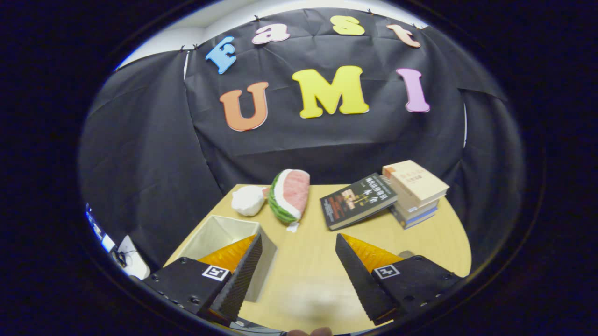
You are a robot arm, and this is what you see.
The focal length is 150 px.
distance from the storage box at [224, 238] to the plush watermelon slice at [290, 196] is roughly 12.2 inches
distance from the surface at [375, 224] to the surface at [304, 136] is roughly 23.1 inches
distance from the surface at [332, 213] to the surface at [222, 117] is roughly 35.4 inches
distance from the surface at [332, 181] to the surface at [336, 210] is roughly 14.3 inches
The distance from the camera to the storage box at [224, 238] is 16.8 inches.
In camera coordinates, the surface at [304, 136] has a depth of 30.6 inches.
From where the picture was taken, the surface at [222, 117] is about 32.0 inches away.
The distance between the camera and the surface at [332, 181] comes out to 33.9 inches.
